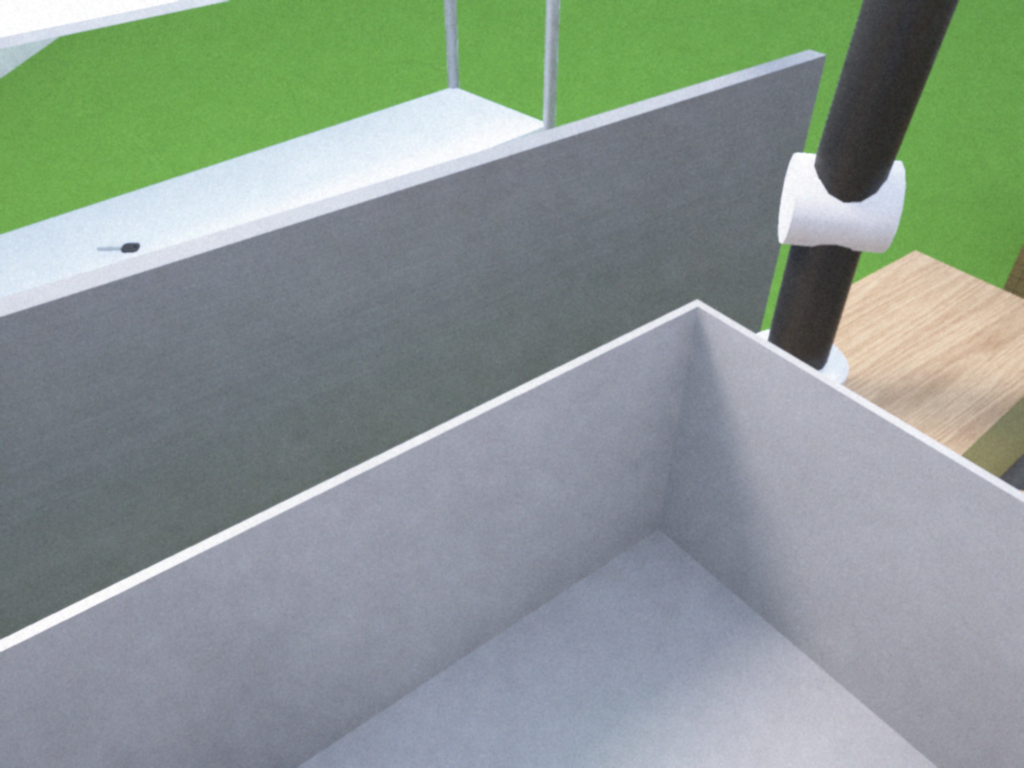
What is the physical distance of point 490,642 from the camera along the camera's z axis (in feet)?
1.483

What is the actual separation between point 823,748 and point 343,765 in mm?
235

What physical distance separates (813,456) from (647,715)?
0.513 ft

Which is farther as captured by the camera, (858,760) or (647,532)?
(647,532)

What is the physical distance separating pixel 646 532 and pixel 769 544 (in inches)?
3.50

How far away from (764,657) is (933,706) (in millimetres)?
85

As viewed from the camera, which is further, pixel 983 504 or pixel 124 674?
pixel 983 504

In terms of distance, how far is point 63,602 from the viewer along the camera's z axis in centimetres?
57.8

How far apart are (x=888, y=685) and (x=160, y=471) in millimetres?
467

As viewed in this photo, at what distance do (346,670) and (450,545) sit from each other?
75 mm

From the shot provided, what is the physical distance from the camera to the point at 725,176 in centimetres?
79.9

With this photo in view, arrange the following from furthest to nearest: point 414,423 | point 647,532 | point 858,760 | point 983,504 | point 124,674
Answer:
point 414,423
point 647,532
point 858,760
point 983,504
point 124,674

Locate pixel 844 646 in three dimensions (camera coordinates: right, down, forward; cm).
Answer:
(16.9, 13.3, 41.9)

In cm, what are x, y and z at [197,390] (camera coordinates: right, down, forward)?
(-21.2, 0.4, 55.6)

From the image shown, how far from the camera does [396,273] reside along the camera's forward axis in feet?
1.999

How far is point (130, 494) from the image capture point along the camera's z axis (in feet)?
1.855

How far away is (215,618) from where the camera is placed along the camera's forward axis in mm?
311

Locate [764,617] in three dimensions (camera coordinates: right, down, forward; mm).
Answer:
(142, 131, 463)

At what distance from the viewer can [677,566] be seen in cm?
49.2

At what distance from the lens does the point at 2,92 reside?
3.058m

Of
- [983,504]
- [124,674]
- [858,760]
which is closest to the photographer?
[124,674]

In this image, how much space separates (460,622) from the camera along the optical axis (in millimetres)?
424

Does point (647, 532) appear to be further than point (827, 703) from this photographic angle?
Yes
